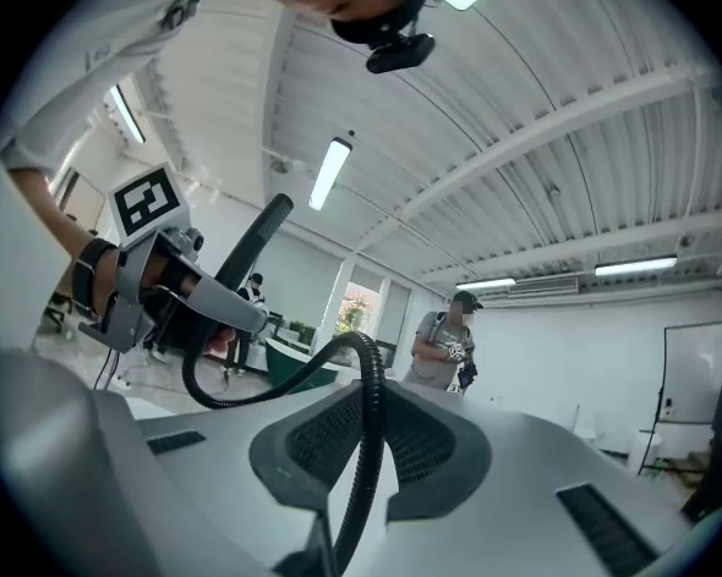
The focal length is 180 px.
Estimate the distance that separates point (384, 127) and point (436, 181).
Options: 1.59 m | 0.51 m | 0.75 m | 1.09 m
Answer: 0.75 m
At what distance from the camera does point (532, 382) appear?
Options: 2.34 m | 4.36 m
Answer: 2.34 m
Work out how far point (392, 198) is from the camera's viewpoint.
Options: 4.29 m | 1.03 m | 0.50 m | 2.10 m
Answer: 2.10 m
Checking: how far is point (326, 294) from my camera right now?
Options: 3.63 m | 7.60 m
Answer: 3.63 m
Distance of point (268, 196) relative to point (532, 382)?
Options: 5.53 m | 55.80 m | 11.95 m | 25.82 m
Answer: 5.53 m
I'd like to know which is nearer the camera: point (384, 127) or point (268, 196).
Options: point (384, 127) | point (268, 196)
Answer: point (384, 127)
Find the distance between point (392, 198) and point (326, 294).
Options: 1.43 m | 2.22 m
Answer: 2.22 m
